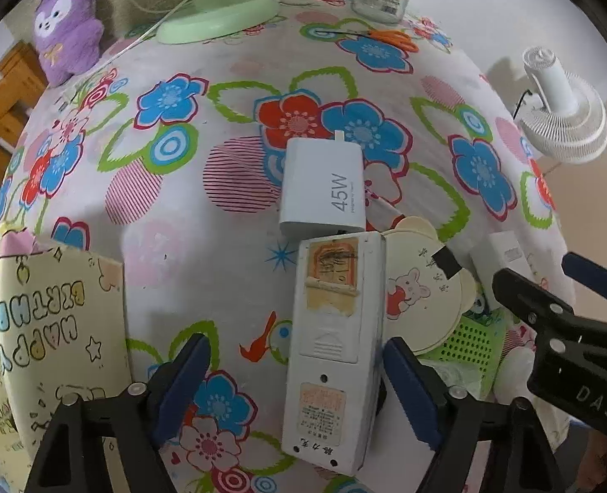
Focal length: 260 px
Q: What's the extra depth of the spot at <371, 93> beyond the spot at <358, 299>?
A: 8.5 cm
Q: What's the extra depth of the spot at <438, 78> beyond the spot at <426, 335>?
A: 8.8 cm
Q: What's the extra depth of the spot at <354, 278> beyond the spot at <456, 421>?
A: 6.1 cm
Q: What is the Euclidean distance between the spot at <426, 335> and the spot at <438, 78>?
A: 27.0 cm
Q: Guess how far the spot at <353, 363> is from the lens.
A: 10.2 cm
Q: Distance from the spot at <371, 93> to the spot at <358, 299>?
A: 18.5 cm
